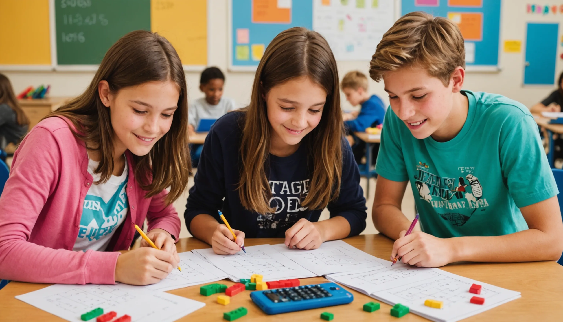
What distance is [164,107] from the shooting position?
1.21m

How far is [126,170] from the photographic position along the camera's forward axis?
4.43ft

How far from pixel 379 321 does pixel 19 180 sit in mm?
802

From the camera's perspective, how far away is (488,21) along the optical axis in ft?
18.9

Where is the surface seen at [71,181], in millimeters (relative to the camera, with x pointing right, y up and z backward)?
(-501, -49, -1174)

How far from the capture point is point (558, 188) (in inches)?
54.3

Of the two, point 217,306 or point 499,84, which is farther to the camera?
point 499,84

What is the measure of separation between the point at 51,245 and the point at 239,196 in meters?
0.51

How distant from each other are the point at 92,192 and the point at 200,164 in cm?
33

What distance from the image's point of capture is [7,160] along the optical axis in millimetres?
5262

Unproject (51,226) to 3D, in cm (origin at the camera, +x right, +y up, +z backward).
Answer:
(-55, -16, -117)

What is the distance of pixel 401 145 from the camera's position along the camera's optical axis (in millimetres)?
1447

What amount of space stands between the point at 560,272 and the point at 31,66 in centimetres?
550

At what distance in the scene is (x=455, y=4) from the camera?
225 inches

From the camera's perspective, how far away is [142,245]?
3.98 feet

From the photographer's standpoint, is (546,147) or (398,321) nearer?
(398,321)

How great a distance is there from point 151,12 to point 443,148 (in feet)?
15.2

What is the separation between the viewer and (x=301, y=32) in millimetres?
1341

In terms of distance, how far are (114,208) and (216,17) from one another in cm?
447

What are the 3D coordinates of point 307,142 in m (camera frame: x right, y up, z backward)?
(0.08, 0.06, -1.47)

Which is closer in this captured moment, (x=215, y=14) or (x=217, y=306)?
(x=217, y=306)

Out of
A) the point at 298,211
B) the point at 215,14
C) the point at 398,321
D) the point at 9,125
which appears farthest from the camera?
the point at 215,14

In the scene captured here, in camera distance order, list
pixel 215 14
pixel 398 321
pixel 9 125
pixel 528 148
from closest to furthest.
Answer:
pixel 398 321, pixel 528 148, pixel 9 125, pixel 215 14
